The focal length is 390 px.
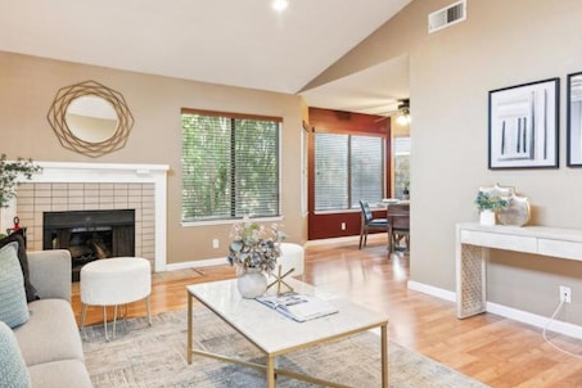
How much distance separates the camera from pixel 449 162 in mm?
3735

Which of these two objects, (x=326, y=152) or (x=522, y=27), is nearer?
(x=522, y=27)

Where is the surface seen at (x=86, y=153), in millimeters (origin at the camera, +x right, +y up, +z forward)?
(-2339, 468, 4462)

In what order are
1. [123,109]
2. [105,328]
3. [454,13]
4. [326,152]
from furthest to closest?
[326,152]
[123,109]
[454,13]
[105,328]

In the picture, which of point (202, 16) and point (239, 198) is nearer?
point (202, 16)

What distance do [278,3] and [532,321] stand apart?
11.8 feet

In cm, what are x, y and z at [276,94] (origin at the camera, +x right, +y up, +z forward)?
(-21, 148, 576)

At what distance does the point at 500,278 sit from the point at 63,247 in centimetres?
453

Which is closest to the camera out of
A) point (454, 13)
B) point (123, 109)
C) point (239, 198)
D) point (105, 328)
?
point (105, 328)

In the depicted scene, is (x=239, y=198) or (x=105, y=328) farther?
(x=239, y=198)

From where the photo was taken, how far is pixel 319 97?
6.08m

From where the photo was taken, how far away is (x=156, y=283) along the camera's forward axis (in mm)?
4426

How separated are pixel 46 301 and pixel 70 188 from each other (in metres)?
2.41

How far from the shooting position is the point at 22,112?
4096mm

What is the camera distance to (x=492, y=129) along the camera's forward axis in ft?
11.0

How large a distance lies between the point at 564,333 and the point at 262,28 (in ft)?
12.7

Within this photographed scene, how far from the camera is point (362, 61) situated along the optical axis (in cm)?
463

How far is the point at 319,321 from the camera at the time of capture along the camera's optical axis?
1915 mm

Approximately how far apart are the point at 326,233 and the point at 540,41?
4.67 metres

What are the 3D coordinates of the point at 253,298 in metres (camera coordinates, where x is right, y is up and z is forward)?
(-0.21, -0.58, 2.23)

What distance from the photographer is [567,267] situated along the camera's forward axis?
3005mm

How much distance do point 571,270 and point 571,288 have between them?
0.43ft

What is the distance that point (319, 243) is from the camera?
6.92 m
